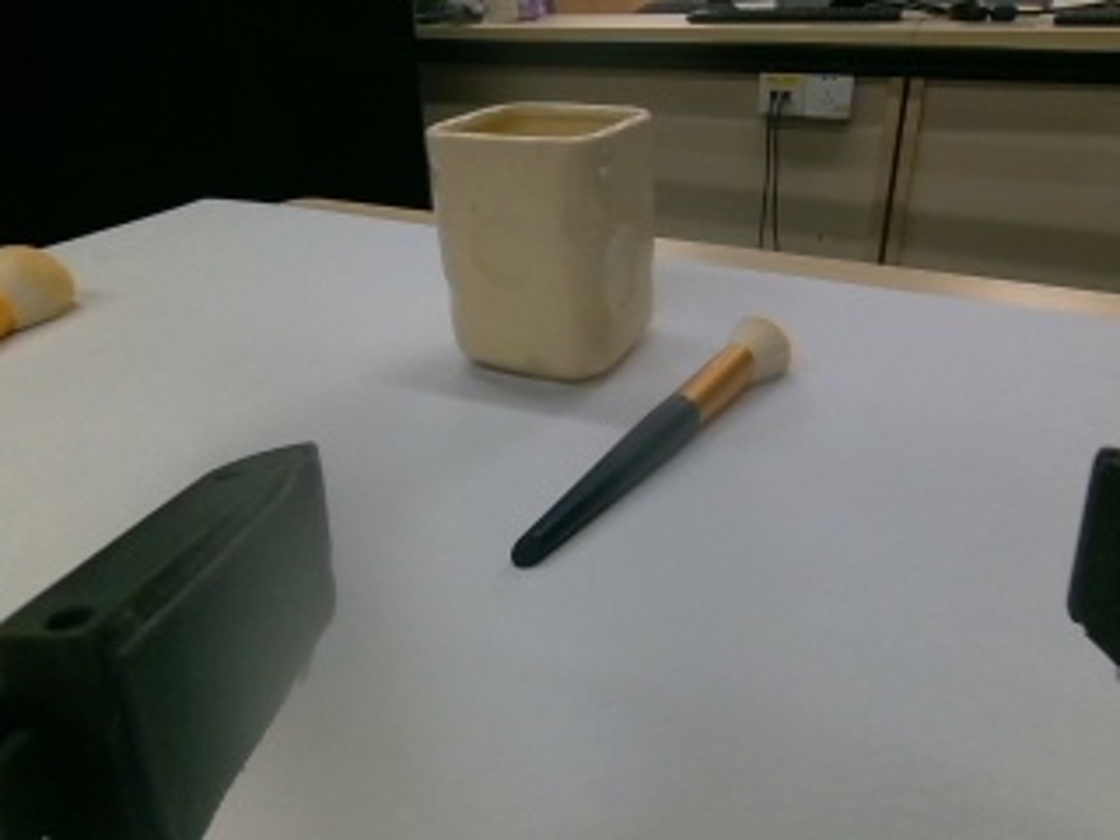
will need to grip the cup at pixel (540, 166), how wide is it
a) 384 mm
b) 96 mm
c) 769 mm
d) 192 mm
b) 96 mm
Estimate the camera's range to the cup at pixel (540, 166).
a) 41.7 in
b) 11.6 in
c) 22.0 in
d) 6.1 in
b) 11.6 in
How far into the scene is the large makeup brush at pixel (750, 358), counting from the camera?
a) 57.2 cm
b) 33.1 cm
b) 33.1 cm
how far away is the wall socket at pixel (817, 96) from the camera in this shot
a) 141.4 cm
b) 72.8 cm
a) 141.4 cm
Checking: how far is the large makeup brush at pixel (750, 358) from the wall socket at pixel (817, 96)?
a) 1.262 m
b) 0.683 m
a) 1.262 m
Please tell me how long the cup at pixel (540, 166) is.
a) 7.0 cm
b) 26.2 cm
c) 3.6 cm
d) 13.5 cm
d) 13.5 cm
